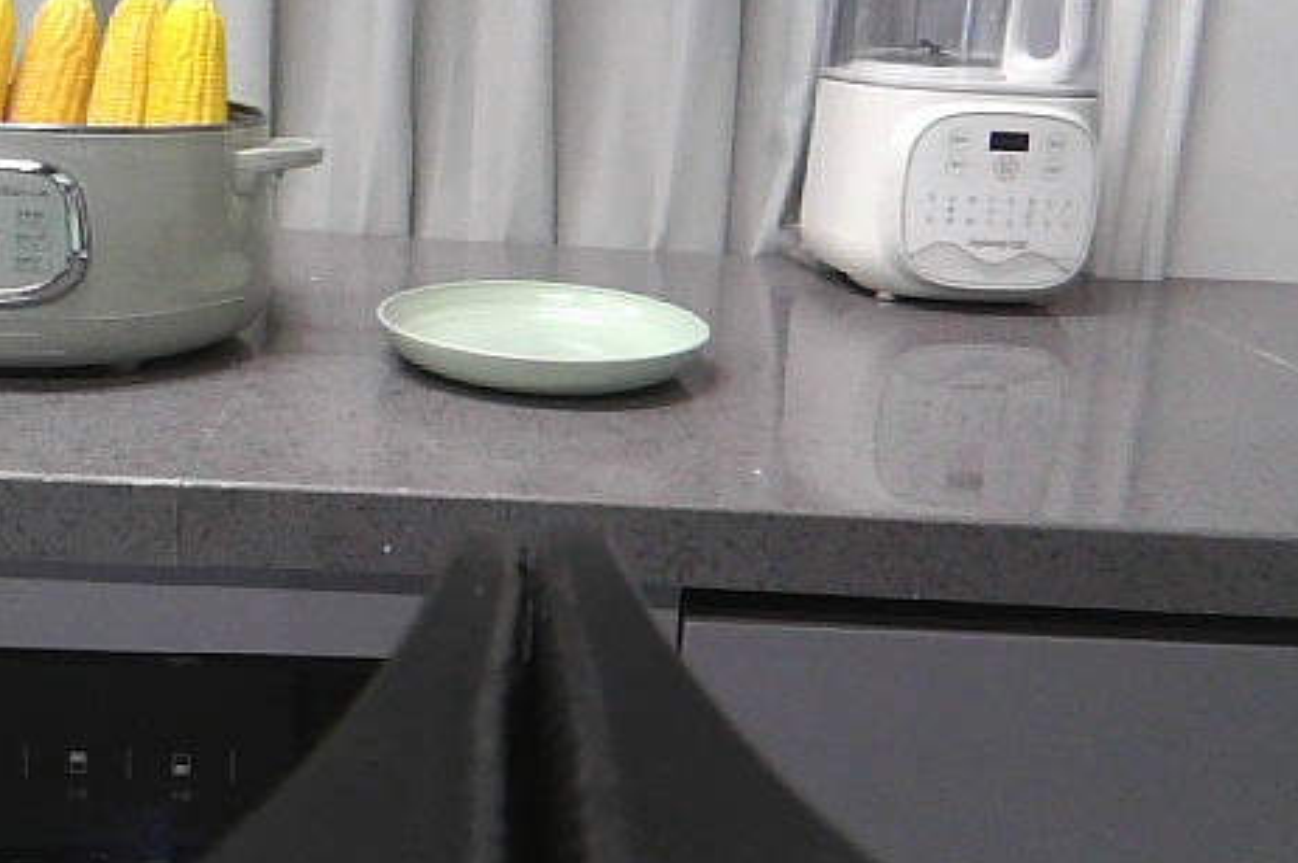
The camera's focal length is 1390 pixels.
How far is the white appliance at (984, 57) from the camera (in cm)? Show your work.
Real span ≈ 21.1 cm
Endpoints: (828, 46), (1099, 66)
Span in the image = √((1099 − 828)² + (66 − 46)²) = 272 px
Depth = focal length × real span ÷ span in the image = 1390 × 21.1 ÷ 272 = 107.8 cm
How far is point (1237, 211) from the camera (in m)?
1.27
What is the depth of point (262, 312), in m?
0.84
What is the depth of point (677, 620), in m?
0.62
